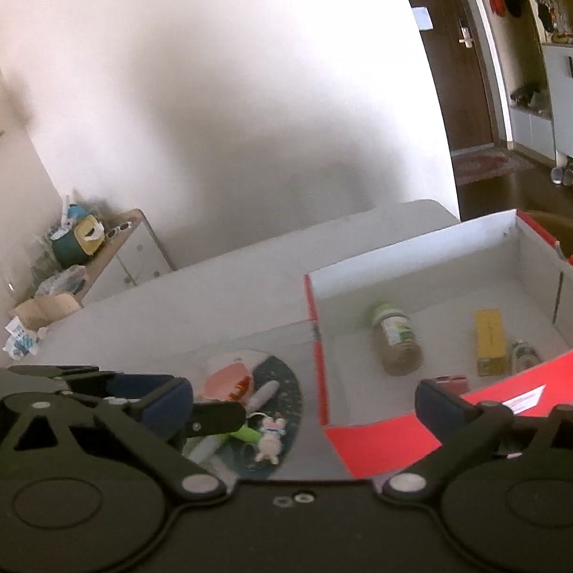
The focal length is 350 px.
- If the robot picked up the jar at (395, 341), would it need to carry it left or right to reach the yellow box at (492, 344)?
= right
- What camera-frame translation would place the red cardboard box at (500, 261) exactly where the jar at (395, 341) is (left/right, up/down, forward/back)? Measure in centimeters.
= left: 15.9, down: 9.6, back: 4.7
